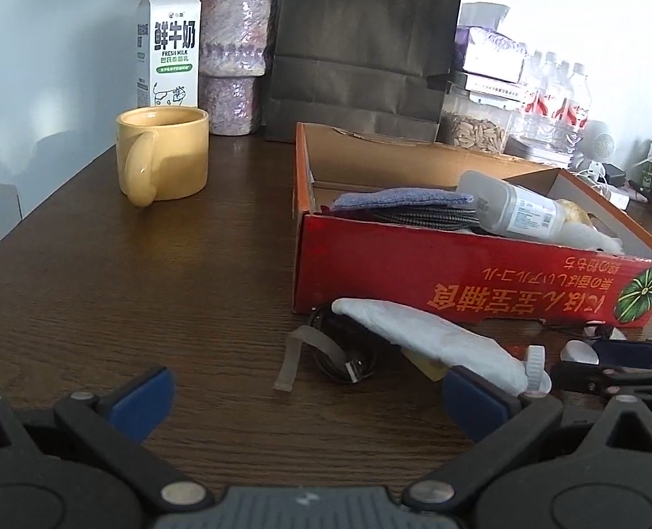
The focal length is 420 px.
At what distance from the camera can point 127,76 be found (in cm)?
64.0

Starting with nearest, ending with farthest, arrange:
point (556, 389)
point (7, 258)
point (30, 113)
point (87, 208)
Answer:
point (556, 389)
point (7, 258)
point (87, 208)
point (30, 113)

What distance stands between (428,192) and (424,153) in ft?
0.53

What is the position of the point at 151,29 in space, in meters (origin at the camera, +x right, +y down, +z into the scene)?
(-0.219, -0.302, 0.448)

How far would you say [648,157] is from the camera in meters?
0.70

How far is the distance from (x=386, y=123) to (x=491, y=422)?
1.839ft

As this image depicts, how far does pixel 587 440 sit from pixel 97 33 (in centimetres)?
82.8

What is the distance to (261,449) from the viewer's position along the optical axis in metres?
0.18

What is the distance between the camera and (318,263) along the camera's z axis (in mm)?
250

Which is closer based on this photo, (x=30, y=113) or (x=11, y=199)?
(x=30, y=113)

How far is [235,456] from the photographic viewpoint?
17.8 cm

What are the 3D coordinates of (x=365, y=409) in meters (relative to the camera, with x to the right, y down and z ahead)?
(0.021, 0.076, 0.213)

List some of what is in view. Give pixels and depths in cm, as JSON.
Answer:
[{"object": "yellow ceramic mug", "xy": [162, 160], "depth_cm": 36.2}, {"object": "white milk carton", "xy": [168, 49], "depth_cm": 47.7}, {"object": "dark brown wooden table", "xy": [85, 296], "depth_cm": 25.6}, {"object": "black paper carrier bag", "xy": [369, 35], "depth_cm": 53.9}]

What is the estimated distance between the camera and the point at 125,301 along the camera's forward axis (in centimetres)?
25.9

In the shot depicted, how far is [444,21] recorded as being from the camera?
1.697 ft

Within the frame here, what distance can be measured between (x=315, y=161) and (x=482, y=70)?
304 mm

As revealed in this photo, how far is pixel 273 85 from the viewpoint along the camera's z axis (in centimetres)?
57.0

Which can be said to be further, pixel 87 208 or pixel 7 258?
pixel 87 208
